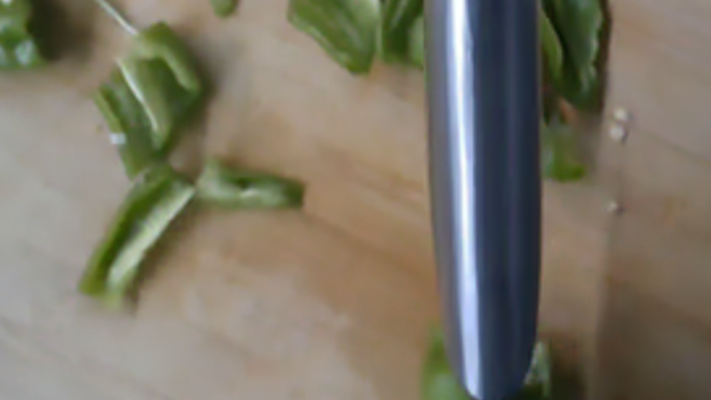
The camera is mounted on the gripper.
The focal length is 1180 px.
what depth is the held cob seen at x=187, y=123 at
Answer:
No held cob in view, so I can't say.
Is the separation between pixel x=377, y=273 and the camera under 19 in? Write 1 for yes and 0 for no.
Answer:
1
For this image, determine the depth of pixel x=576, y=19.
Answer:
I'd estimate 12.5 in.
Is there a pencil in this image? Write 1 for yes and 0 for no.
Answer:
0
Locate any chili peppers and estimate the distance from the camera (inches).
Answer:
x=142, y=155, 13.0 in
